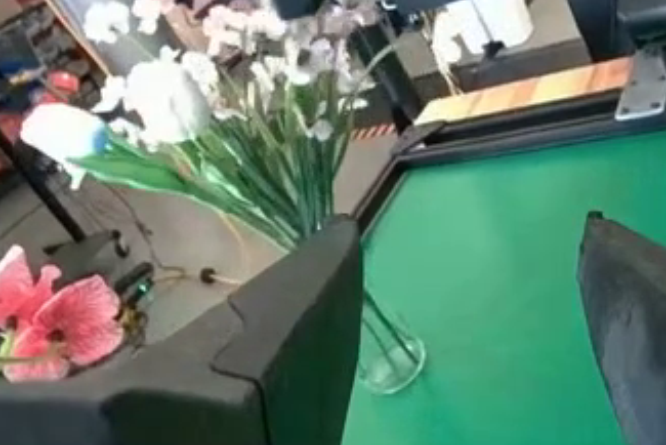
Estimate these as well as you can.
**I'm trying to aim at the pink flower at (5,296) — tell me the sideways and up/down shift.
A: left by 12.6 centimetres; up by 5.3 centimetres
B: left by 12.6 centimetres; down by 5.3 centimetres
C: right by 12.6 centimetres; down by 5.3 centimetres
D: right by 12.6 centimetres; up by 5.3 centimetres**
B

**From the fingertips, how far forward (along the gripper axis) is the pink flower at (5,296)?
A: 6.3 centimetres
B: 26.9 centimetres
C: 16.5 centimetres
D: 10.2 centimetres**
A

